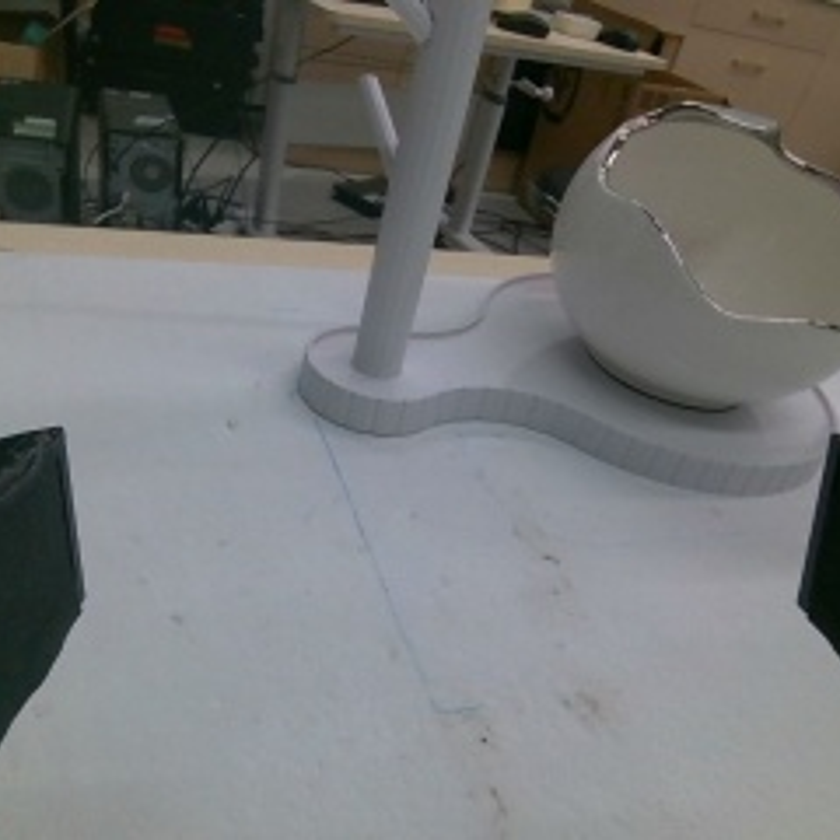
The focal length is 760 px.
Query: Estimate the white eggshell-shaped bowl at x=726, y=271's real width, not how big it looks in the image.
(A) 12 cm
(B) 6 cm
Result: A
Query: Say the depth of the white eggshell-shaped bowl at x=726, y=271.
(A) 20 cm
(B) 37 cm
(C) 70 cm
Result: B
